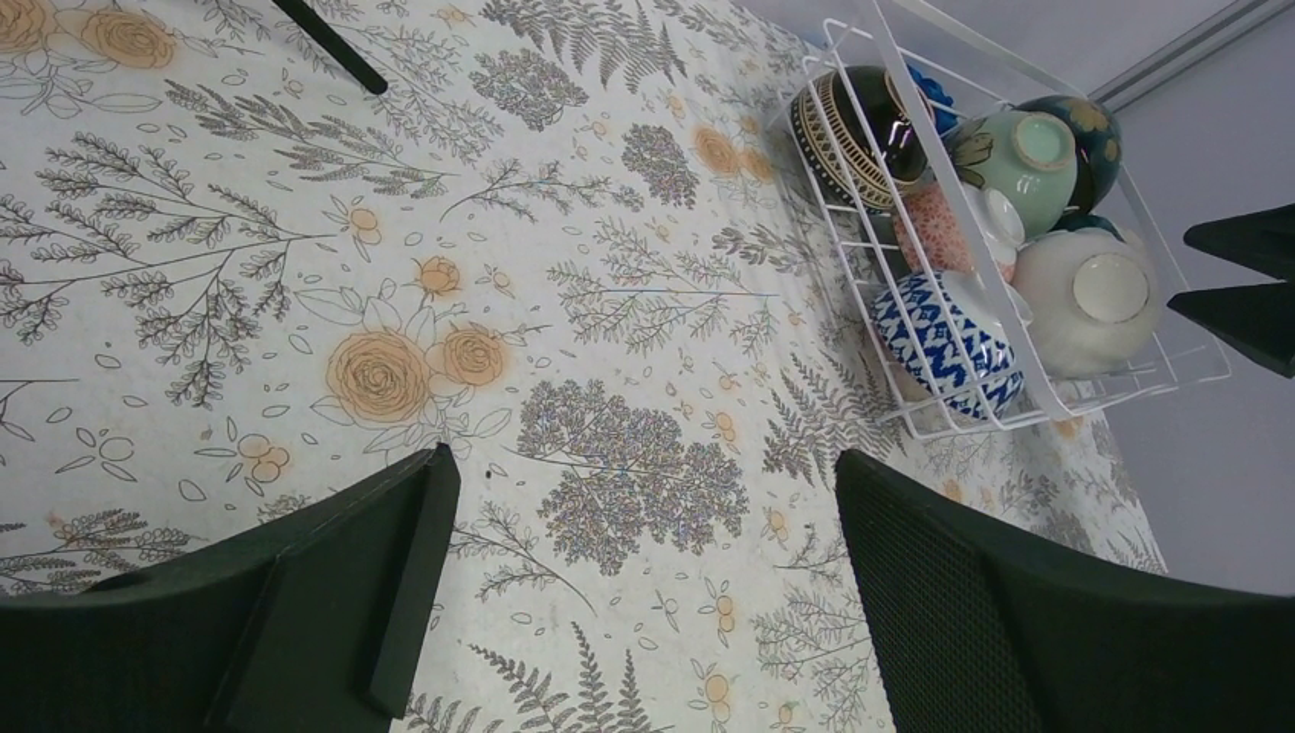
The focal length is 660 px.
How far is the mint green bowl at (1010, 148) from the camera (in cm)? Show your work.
Real size ≈ 10.0 cm
Edge pixels: (977, 119), (1068, 200)
Size in pixels = √((1068 − 977)² + (200 − 119)²) = 122 px
Distance from the camera = focal length × real size / size in pixels = 660 × 10.0 / 122 = 54.1 cm
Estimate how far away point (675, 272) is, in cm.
38.0
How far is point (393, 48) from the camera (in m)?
0.32
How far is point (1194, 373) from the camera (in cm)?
67.5
